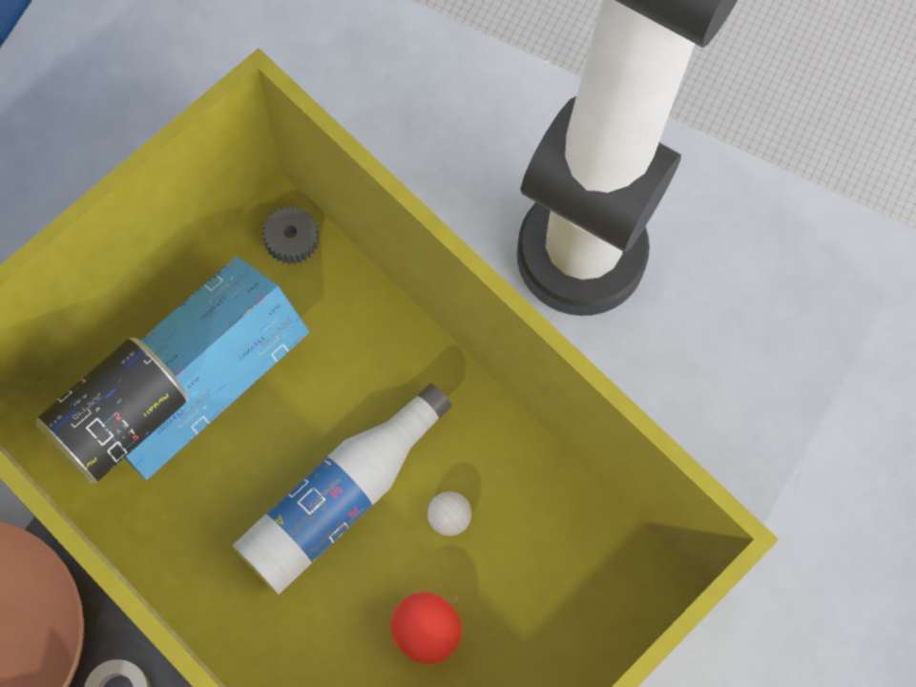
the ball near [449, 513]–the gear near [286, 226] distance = 1 foot
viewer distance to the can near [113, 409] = 4 feet
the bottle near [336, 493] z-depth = 5 feet
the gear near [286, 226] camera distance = 5 feet
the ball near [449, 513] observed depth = 5 feet
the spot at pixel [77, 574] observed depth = 5 feet
